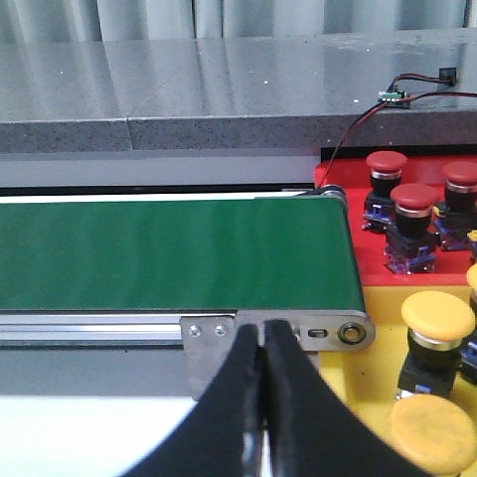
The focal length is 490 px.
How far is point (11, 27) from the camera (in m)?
1.14
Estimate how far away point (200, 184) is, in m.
0.61
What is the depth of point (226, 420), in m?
0.07
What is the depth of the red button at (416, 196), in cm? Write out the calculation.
Real size ~ 3.7 cm
Edge pixels: (391, 196), (439, 196)
Size in pixels = 439 - 391 = 48 px
Distance from the camera = focal length * real size / size in pixels = 490 * 3.7 / 48 = 37.8 cm
